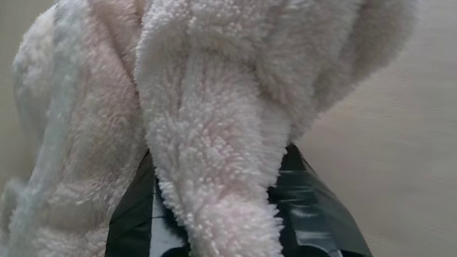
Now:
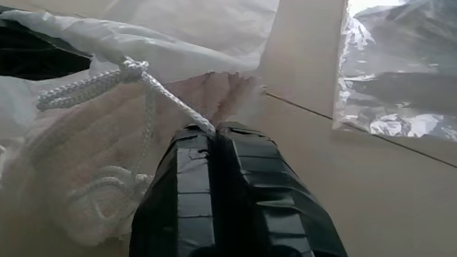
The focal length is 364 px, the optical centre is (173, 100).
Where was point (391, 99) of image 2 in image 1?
out of view
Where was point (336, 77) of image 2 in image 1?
out of view
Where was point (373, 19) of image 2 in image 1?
out of view
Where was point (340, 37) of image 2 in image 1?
out of view
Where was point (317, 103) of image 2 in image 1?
out of view
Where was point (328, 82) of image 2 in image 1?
out of view
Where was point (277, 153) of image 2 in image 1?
on the gripper
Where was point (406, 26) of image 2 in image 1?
out of view
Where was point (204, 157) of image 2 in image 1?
on the gripper
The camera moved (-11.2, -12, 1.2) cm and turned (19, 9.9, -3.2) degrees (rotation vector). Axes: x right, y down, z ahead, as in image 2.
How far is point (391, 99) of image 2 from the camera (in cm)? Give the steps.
Same point in image 1: out of view, so can't triangulate
Depth by eye ≈ 21.6 cm
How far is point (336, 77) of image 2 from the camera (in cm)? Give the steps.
Same point in image 1: out of view, so can't triangulate
Depth by eye ≈ 23.7 cm
